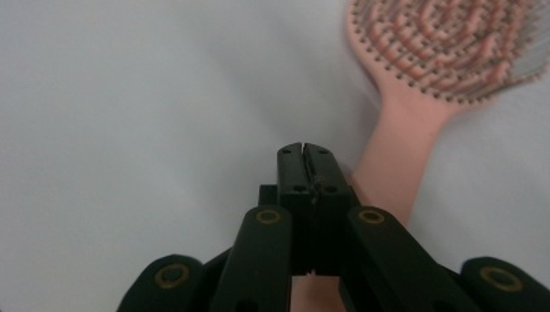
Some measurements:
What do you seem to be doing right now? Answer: I seem to be lining up my gripper with the handle of a hairbrush, perhaps to pick it up.
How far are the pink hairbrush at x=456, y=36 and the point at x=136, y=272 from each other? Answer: I'd say 0.16 m.
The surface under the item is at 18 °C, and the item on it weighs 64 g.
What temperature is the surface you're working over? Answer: The surface is at 18 °C.
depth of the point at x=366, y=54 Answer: Its depth is about 0.10 m.
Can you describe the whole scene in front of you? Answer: A pink hairbrush lies on a plain, pale surface, with its bristles facing up and its head partly out of view. My dark gripper is in the foreground, over the brush's handle. Nothing else is clearly visible.
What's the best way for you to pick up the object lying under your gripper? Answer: Close the jaws around its smooth, narrow handle and keep clear of the bristles.
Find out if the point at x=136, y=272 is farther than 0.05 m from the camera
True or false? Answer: true
